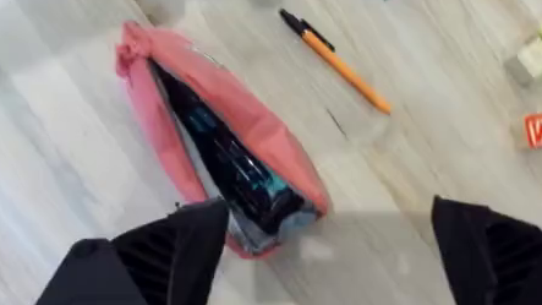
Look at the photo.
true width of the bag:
8.9 centimeters
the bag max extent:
20.4 centimeters
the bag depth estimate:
35.1 centimeters
